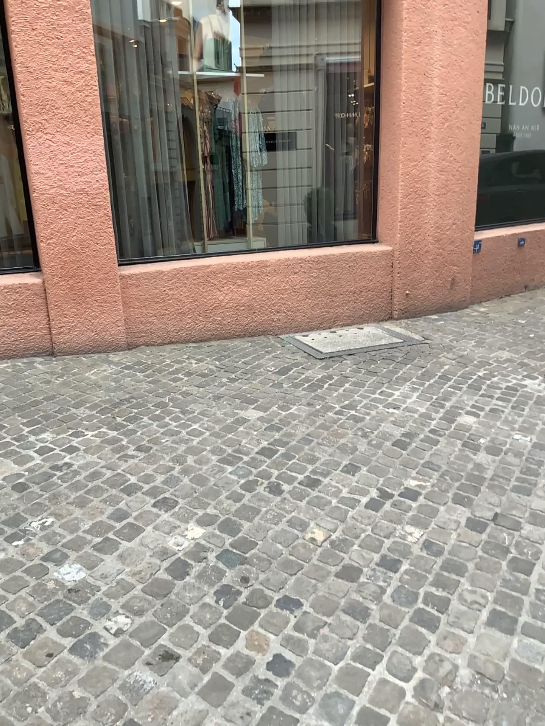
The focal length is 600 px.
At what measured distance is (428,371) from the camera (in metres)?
4.07

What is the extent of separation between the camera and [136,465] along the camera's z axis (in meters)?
2.83

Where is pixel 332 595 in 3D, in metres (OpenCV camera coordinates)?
(0.21, 0.83, 2.08)

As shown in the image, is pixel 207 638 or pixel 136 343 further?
pixel 136 343

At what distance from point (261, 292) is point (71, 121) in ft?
6.13

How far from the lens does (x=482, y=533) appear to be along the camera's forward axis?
7.97 ft

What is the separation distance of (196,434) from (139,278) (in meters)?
1.78

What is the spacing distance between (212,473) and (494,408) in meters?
1.76

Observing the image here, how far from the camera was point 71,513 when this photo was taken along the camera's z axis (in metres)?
2.46

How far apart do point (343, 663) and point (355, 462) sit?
1.19m

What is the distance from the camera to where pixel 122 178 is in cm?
476

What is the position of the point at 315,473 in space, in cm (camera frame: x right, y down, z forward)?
(20, 55, 281)

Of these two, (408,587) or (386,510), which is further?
(386,510)

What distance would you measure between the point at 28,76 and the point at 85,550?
125 inches

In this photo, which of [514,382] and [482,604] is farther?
[514,382]

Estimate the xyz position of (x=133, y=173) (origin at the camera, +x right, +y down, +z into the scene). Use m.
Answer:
(-1.10, -1.46, 4.84)

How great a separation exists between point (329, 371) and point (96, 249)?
1.84 m

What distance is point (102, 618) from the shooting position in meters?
1.94

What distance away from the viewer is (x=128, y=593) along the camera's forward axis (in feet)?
6.72

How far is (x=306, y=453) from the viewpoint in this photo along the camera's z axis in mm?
2984

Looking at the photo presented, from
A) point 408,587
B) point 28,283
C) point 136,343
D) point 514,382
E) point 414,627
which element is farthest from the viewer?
point 136,343

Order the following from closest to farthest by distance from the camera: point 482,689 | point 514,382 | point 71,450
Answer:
1. point 482,689
2. point 71,450
3. point 514,382

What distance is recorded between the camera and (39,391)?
11.9 feet
